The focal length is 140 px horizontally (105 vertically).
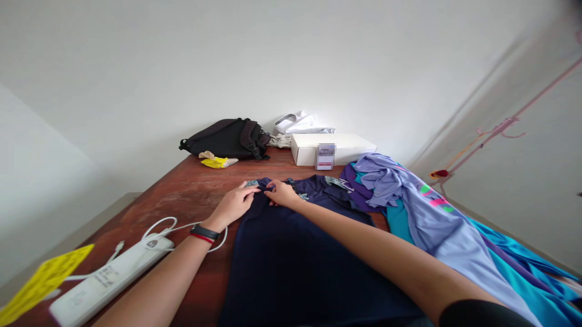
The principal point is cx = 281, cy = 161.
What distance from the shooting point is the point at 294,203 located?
0.34 metres

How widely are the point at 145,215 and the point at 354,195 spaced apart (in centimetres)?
64.1

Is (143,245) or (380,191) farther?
(380,191)

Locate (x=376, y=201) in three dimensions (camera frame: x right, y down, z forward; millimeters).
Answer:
(283, 157, 418)

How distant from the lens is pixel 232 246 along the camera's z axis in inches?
12.44

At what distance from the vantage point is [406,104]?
43.46 inches

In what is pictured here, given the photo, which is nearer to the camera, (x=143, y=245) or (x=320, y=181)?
(x=143, y=245)

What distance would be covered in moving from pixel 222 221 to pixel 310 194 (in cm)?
27.1

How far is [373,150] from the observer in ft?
1.99

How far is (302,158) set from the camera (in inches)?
24.24

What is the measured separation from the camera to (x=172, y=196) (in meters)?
0.47

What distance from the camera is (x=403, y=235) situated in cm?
33.1

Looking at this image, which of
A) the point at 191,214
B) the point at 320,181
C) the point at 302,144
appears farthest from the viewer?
the point at 302,144

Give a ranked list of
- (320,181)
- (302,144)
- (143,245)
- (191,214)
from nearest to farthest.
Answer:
(143,245) → (191,214) → (320,181) → (302,144)

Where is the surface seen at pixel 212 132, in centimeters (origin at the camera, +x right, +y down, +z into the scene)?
(-37.1, -20.9, 75.2)

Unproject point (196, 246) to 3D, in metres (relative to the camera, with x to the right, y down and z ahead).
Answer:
(-0.163, 0.217, 0.269)

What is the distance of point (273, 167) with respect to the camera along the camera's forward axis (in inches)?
24.79

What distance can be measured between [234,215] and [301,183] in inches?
10.83

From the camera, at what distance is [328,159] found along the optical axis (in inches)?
22.71

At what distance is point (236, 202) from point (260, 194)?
107mm

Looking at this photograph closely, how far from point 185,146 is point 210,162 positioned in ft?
0.63

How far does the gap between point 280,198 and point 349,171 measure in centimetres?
35.0
